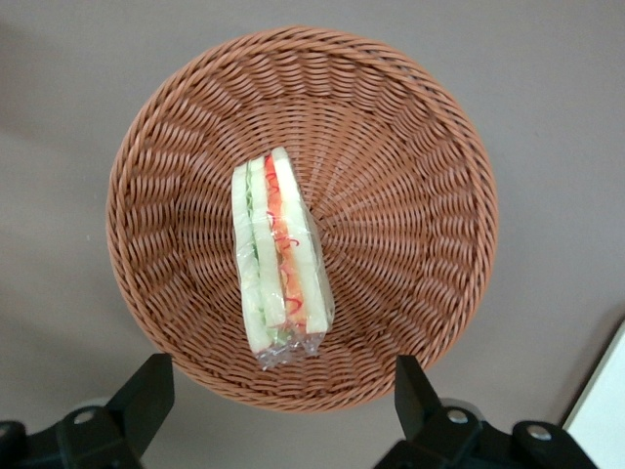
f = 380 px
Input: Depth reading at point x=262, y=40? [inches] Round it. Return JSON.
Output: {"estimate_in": 10}
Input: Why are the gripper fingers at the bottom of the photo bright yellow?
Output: The gripper fingers aren't yellow; they are black.
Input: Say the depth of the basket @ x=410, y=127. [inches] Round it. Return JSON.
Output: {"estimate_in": 12}
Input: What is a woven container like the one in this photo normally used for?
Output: It is normally used for holding or serving things such as bread, fruit or snacks.
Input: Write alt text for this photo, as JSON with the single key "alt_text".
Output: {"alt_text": "Top-down view of a wrapped sandwich in a round brown woven basket on a grey surface, with two black gripper fingers at the bottom edge."}
